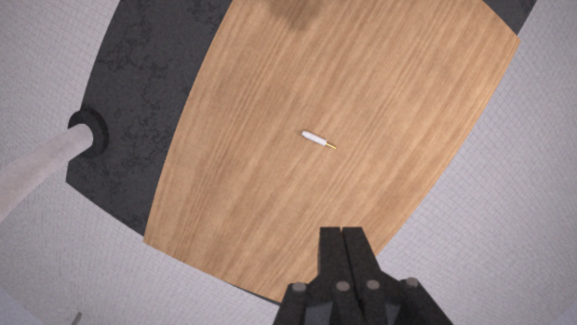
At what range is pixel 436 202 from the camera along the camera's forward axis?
1463 millimetres

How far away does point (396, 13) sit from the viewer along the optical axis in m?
0.338

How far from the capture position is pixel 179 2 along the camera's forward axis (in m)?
0.341

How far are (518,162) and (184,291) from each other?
2.420 metres

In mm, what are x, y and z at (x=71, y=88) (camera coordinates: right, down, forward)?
(-1254, -427, 1258)

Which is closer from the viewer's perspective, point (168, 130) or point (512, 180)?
point (168, 130)

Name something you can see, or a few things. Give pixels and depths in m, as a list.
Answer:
- plug [316,139]: 0.407 m

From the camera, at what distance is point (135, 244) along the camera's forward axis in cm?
167.1

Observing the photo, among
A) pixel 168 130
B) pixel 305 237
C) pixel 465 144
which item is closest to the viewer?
pixel 168 130

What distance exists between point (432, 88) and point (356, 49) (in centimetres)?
13.0

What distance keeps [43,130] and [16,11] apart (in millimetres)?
857

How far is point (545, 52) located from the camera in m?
1.067

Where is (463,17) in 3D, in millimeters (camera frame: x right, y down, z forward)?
(263, -218, 329)

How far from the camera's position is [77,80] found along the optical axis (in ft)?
4.074

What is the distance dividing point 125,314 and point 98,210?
3.925 feet

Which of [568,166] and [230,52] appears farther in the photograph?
[568,166]

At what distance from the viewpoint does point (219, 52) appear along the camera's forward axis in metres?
0.370

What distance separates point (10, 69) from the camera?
1.193 meters
